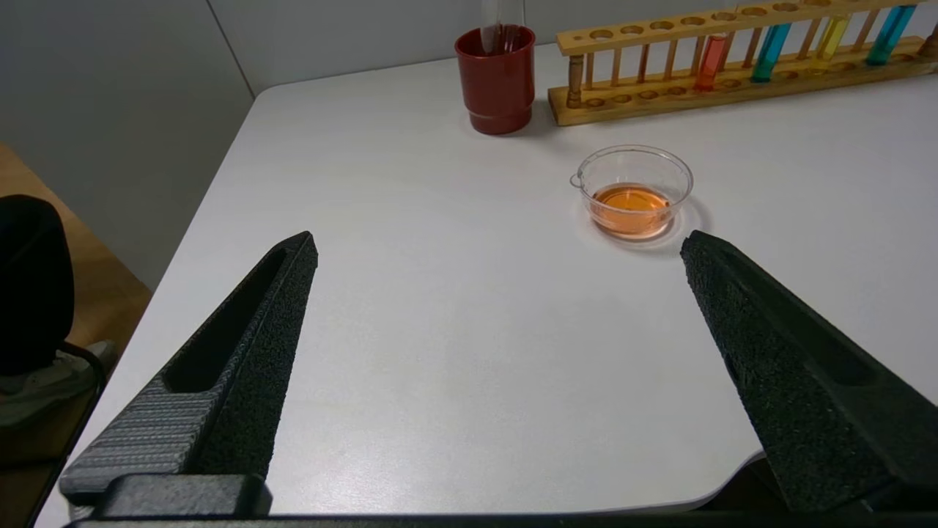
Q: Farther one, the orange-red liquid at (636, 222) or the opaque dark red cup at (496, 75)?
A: The opaque dark red cup is more distant.
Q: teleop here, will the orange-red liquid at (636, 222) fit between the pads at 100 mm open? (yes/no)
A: Yes
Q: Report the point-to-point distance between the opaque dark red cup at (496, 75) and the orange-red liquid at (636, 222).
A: About 209 mm, straight-line.
